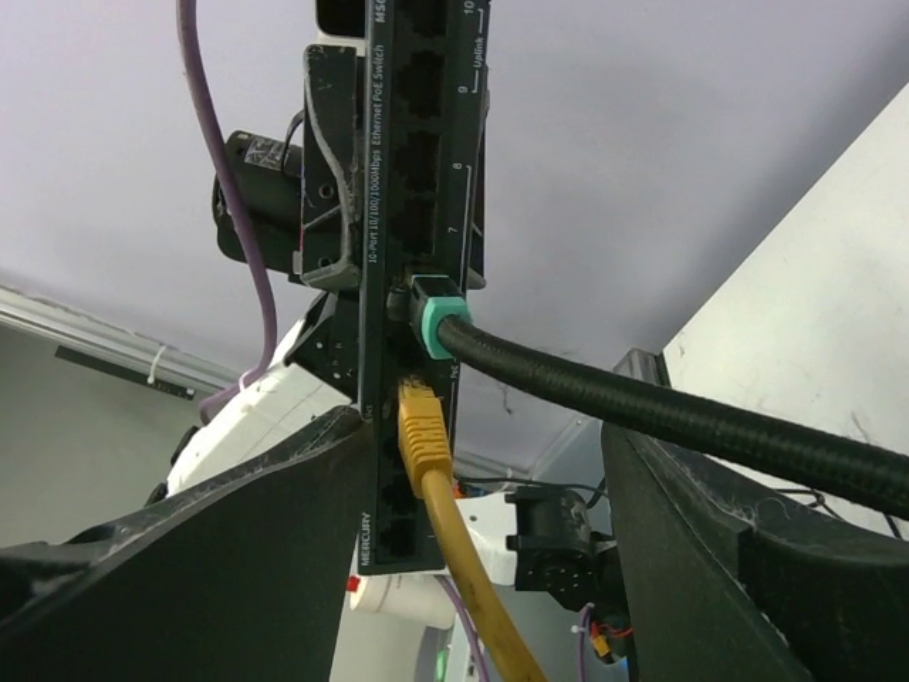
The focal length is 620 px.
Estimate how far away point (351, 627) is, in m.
2.300
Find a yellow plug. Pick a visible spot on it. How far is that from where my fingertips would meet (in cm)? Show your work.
Where the fingertips would meet: pixel (484, 415), depth ≈ 14.9 cm
Yellow plug: pixel (419, 415), depth ≈ 14.4 cm
Ahead = object depth - fingertip depth = 14.4 - 14.9 = -0.5 cm
Right of the fingertips ≈ -1.5 cm
Down from the fingertips ≈ -0.1 cm
Distance = sqrt(ahead^2 + right^2 + down^2) = sqrt((-0.5)^2 + (-1.5)^2 + (-0.1)^2) = 1.6 cm
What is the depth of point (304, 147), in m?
0.256
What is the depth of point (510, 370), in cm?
10.6
